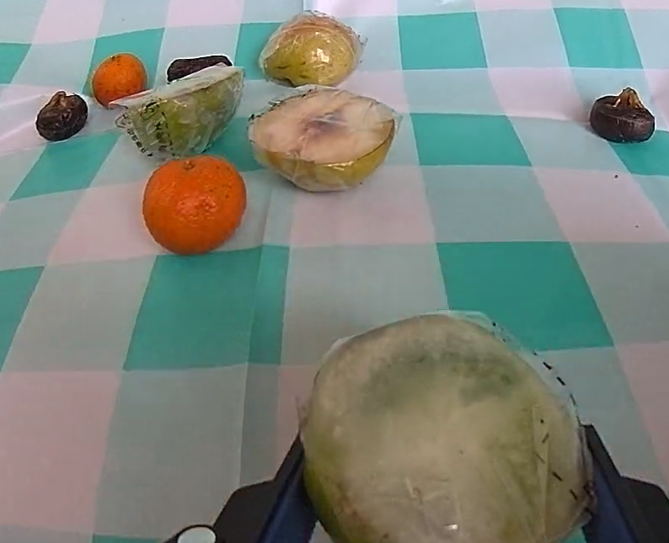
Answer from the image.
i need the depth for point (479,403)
Maybe 3.5 inches.
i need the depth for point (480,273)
Maybe 7.6 inches.
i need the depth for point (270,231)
Maybe 8.5 inches.
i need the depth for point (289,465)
Maybe 3.8 inches.
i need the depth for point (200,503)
Maybe 5.3 inches.
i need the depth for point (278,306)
Maybe 7.4 inches.
